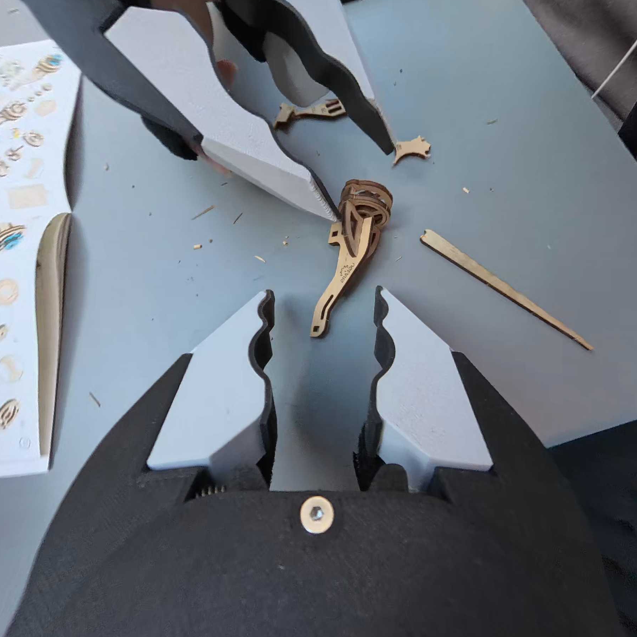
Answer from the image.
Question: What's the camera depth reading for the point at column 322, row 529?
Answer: 52 mm

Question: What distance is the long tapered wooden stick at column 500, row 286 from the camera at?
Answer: 153 mm

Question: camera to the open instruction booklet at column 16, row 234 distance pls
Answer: 169 mm

